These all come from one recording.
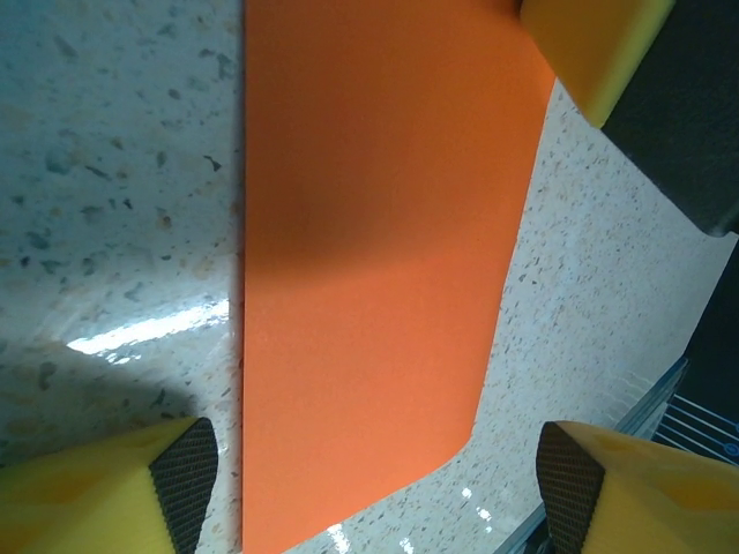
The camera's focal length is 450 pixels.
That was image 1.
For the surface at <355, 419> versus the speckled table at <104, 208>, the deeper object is the surface at <355, 419>.
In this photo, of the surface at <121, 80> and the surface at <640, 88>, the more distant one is the surface at <640, 88>.
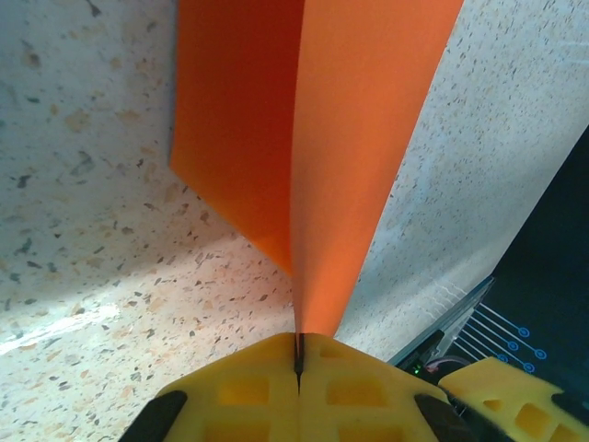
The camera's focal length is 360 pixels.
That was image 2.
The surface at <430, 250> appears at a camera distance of 10.5 inches.
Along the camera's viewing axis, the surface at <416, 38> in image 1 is 3.7 inches out.
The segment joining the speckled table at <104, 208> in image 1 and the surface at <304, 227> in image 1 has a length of 1.5 inches.
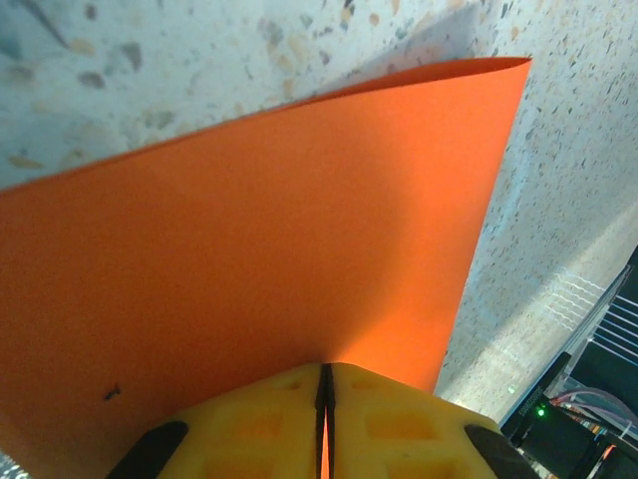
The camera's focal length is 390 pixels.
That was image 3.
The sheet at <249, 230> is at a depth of 2.2 inches.
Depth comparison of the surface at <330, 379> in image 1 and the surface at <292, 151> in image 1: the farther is the surface at <330, 379> in image 1.
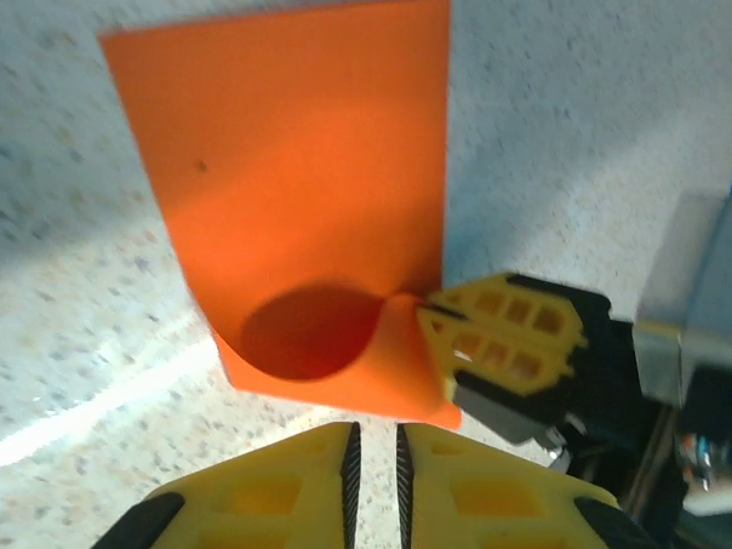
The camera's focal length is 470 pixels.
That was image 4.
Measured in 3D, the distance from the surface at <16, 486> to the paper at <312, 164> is 4.5 inches.
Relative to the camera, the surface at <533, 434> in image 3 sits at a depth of 16.5 inches.
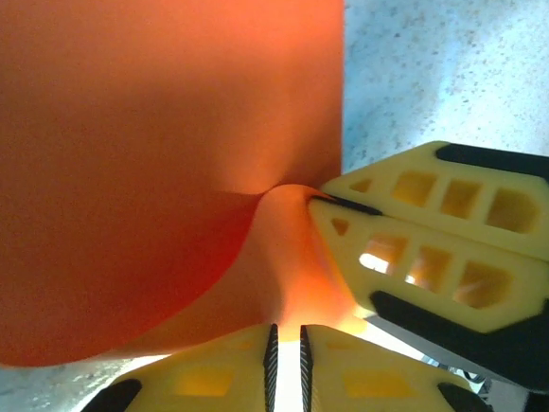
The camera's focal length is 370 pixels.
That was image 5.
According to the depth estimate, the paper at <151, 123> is 2.8 inches from the camera.
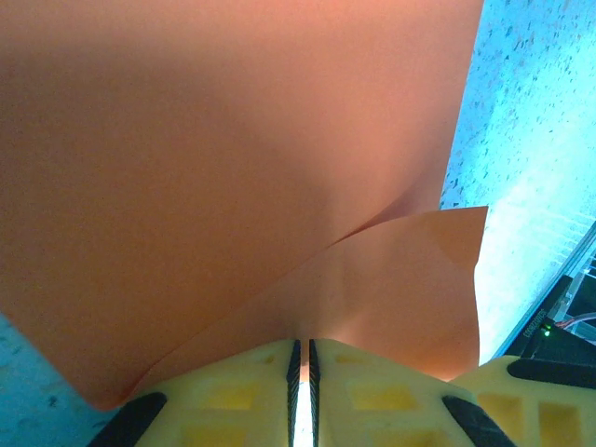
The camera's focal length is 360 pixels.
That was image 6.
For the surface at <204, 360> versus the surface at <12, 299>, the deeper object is the surface at <204, 360>.
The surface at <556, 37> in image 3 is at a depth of 3.9 inches.
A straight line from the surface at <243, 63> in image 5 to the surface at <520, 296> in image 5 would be 3.1 inches long.
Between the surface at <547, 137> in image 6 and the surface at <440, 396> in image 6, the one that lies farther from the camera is the surface at <547, 137> in image 6.
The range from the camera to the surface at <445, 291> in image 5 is 3.2 inches.
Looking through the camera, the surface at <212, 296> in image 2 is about 4.6 inches away.
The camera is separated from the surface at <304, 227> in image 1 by 3.7 inches.
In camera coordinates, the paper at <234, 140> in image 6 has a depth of 2.3 inches.
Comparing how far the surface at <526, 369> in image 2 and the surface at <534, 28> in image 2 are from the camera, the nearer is the surface at <534, 28> in image 2.
